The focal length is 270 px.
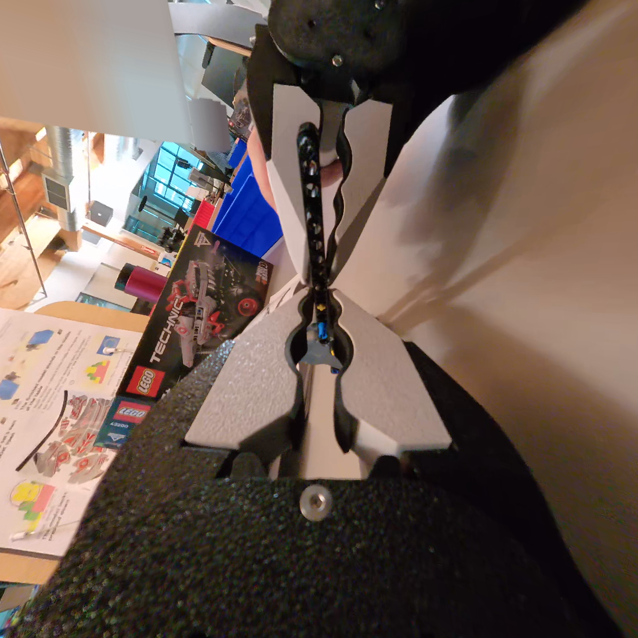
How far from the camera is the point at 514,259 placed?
0.465 feet

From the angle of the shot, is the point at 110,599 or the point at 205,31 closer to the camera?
the point at 110,599

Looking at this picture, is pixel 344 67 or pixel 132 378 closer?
pixel 344 67

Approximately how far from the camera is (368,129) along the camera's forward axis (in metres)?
0.14

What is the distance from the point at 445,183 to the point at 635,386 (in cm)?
17.0

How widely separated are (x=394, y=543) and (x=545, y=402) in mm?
103

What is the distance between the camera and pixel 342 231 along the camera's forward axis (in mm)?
139

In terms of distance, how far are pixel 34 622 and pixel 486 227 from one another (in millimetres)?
213

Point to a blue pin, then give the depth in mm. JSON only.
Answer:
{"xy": [322, 327], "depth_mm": 143}

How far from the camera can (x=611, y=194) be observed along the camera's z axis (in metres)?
0.12

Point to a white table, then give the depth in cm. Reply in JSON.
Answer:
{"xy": [518, 311], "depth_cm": 13.1}

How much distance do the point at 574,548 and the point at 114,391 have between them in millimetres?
494

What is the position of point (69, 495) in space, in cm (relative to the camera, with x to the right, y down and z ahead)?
(-30.9, 21.9, 33.2)

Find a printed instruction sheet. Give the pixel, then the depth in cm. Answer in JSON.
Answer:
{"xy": [45, 396], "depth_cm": 37.8}

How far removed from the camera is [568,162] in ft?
0.45

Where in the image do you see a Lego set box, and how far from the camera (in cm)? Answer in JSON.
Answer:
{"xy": [203, 311], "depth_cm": 37.3}

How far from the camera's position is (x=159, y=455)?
0.201 feet

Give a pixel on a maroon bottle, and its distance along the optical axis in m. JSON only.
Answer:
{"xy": [141, 284], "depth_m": 0.520}

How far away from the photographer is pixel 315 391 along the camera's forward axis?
24.0 cm

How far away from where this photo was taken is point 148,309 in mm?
2615

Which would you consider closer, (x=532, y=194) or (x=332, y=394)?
(x=532, y=194)

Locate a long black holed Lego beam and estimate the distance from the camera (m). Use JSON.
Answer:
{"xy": [312, 207], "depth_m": 0.116}

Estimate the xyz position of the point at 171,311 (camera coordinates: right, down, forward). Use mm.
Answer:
(-192, -10, 349)
